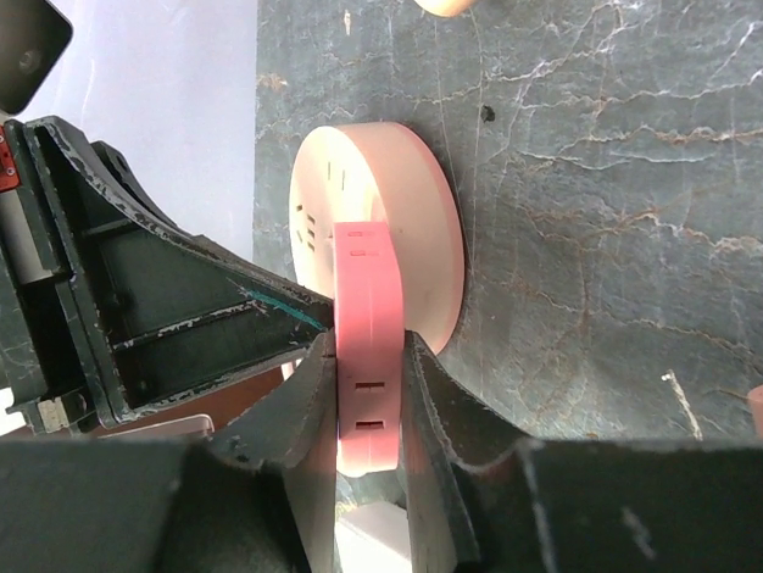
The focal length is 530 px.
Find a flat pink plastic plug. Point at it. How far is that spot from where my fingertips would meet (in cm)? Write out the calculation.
Where the fingertips would meet: at (373, 343), depth ≈ 14.9 cm
Flat pink plastic plug: at (365, 281), depth ≈ 12.8 cm
Forward = object depth − fingertip depth = 12.8 − 14.9 = -2.1 cm
Right of the fingertips ≈ -0.2 cm
Down from the fingertips ≈ -1.7 cm
Straight-line distance = √(forward² + right² + down²) = √((-2.1)² + (-0.2)² + (-1.7)²) = 2.7 cm
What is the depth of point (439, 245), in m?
0.17
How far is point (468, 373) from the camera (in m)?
0.19
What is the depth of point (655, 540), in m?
0.03
